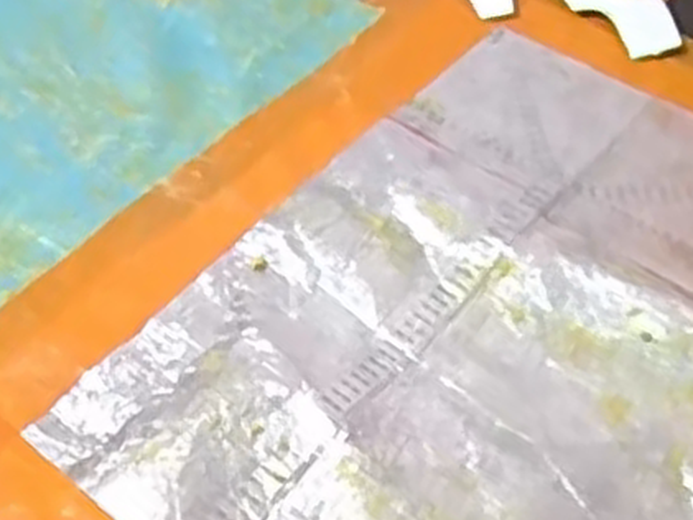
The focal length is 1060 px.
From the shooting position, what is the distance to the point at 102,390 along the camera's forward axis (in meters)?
0.315

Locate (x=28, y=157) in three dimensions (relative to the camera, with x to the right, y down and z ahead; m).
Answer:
(-0.114, -0.037, 0.380)

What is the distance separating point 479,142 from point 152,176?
11.6 centimetres

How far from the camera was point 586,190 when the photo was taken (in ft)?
1.178

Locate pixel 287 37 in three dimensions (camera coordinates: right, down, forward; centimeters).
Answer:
(-2.4, -8.9, 41.9)

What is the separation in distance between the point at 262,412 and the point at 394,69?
0.156 metres

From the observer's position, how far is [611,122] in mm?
382

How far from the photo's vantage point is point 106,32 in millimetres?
422

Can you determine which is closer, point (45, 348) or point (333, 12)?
point (45, 348)

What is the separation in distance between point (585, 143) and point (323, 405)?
0.140 m

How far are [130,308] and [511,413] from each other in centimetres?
12.1

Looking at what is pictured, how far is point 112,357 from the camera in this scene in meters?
0.321

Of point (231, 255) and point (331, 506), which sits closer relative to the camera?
point (331, 506)

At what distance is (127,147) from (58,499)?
13.8 cm

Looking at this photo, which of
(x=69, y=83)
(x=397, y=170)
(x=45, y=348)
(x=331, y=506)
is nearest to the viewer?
(x=331, y=506)

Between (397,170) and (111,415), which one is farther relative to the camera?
(397,170)

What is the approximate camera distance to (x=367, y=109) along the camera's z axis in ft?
1.268

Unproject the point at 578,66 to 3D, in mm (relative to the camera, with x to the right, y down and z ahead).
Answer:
(88, -74, 401)

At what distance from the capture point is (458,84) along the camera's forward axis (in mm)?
397

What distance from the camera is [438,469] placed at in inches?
11.72

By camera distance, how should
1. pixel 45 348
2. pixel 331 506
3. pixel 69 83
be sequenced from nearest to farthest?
pixel 331 506, pixel 45 348, pixel 69 83

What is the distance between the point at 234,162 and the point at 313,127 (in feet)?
0.104

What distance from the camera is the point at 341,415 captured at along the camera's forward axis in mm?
308
